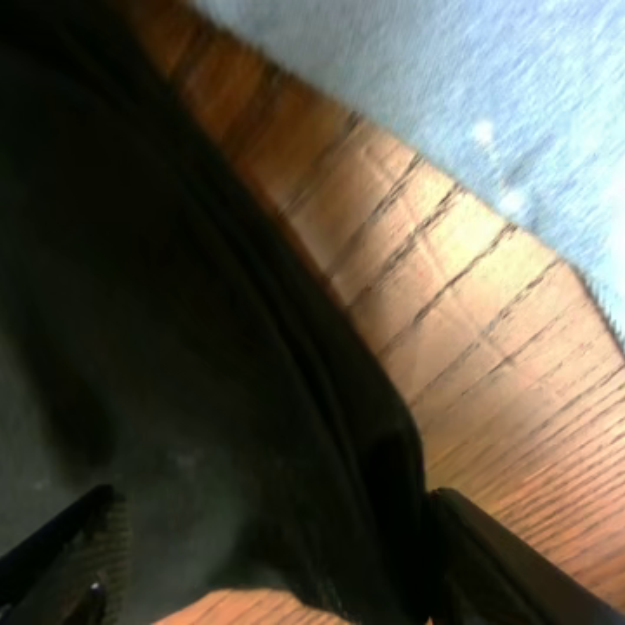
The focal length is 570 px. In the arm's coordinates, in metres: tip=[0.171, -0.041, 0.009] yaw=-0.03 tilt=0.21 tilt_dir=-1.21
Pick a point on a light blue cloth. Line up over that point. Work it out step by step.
Light blue cloth: at (622, 115)
Going straight down, the gripper lands at: (265, 447)
Gap right in the picture: about 0.049 m
Gap up in the picture: about 0.062 m
Picture right, in the arm's axes = (cos(yaw), sin(yaw)) = (cos(-0.03), sin(-0.03)) = (1.000, -0.030)
Picture up, in the arm's axes = (-sin(yaw), cos(yaw)) = (0.030, 1.000)
Move = gap right * picture right + gap up * picture up = 0.049 * (1.000, -0.030) + 0.062 * (0.030, 1.000) = (0.051, 0.061) m
Goal = tip + move = (0.171, -0.041) + (0.051, 0.061) = (0.222, 0.020) m
Distance to move = sqrt(0.051^2 + 0.061^2) = 0.080 m
Lined up to begin with (within 0.02 m)? 0.080 >= 0.02, so no
